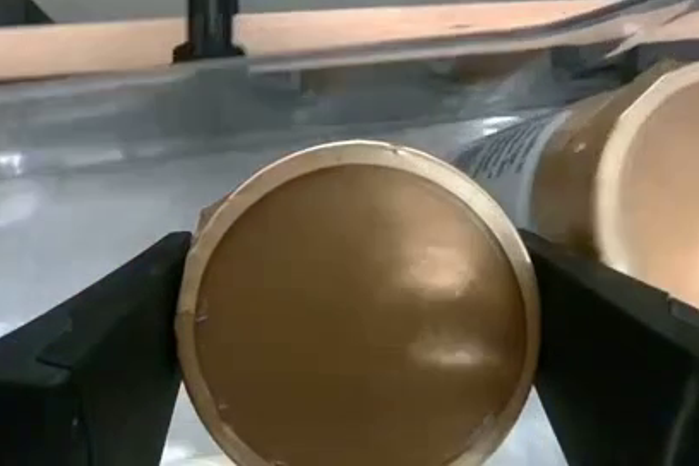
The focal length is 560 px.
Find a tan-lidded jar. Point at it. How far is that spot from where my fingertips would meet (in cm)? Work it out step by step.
Where the fingertips would meet: at (357, 254), depth ~ 10.9 cm
Tan-lidded jar: at (355, 304), depth ~ 9.1 cm
Forward = object depth - fingertip depth = 9.1 - 10.9 = -1.8 cm
Right of the fingertips ~ -0.2 cm
Down from the fingertips ~ 0.5 cm
Total distance = sqrt(forward**2 + right**2 + down**2) = sqrt((-1.8)**2 + (-0.2)**2 + 0.5**2) = 1.9 cm
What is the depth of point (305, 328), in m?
0.090
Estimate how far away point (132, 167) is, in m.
0.208
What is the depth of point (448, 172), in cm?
9.2
